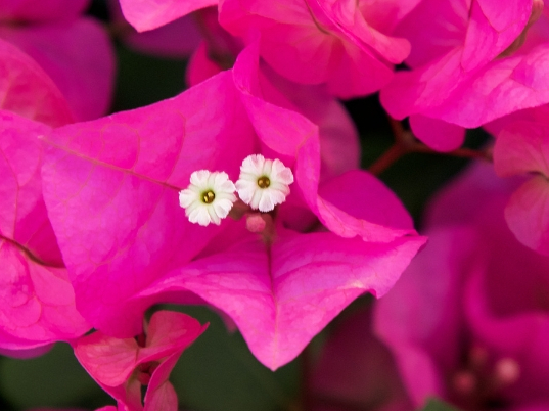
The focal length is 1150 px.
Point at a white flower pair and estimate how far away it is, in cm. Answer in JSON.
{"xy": [223, 191], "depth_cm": 15.4}
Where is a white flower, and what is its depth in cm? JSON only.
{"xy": [208, 197], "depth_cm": 15.4}
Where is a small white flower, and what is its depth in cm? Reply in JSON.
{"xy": [264, 182], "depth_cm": 15.6}
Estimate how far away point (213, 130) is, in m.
0.155
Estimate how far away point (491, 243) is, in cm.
21.5
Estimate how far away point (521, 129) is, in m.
0.156
